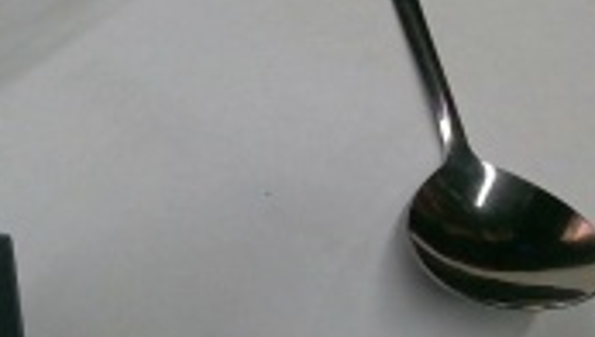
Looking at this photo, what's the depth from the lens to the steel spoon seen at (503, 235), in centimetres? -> 14
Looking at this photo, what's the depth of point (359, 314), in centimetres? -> 14
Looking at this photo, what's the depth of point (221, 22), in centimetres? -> 20
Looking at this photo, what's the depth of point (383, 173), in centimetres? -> 17
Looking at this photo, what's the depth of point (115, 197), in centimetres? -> 16
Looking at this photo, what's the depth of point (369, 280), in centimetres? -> 15
